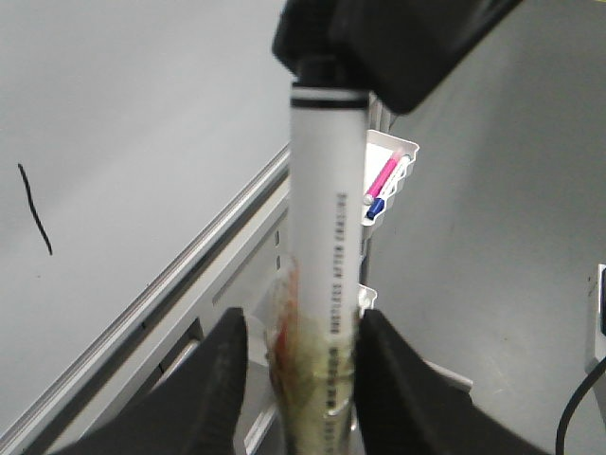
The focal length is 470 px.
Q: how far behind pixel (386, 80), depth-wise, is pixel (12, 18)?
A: 11.4cm
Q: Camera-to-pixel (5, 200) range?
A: 21.3cm
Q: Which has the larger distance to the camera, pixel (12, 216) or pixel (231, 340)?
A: Pixel (12, 216)
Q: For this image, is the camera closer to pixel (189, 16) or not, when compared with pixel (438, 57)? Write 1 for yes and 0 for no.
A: 0
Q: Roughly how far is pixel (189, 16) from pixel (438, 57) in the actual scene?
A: 24.8cm
